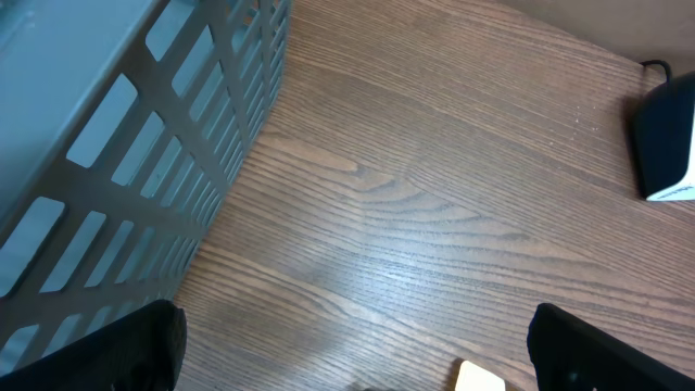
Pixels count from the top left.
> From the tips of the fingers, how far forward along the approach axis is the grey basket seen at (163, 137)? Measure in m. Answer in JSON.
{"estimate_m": 0.058}
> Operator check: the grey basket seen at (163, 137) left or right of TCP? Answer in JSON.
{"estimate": "left"}
